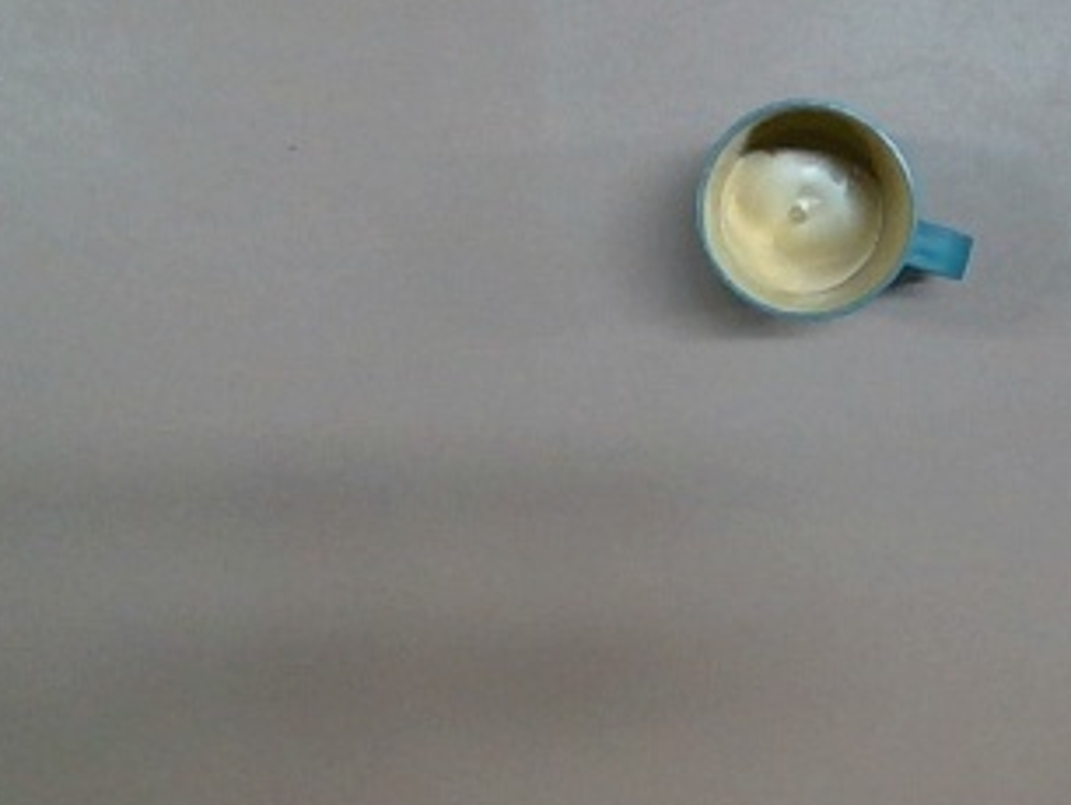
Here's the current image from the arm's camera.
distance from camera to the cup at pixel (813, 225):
59.6 centimeters.
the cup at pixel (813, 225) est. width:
9.0 centimeters.
